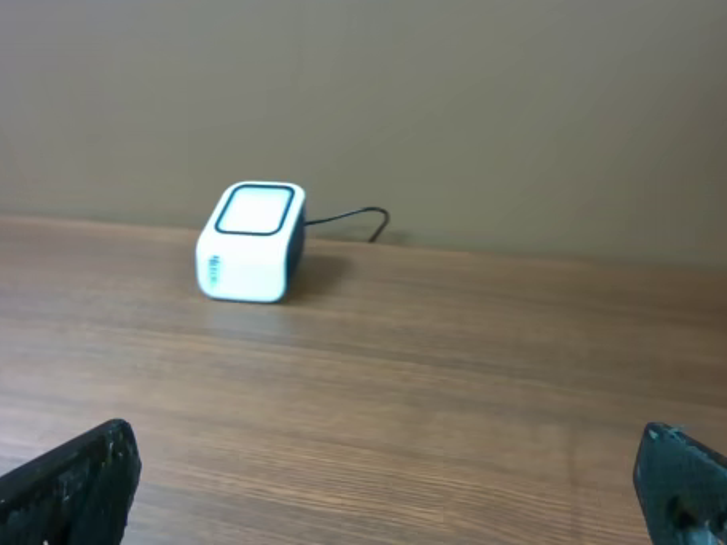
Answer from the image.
Looking down the gripper's axis, the fingertips are behind the white barcode scanner by 38.1 cm.
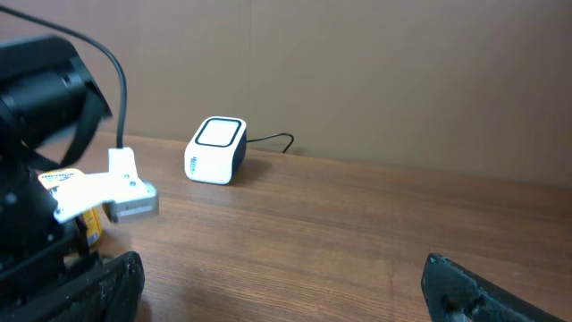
Looking down the gripper's axis, the fingertips are behind the white barcode scanner by 39.4 cm.
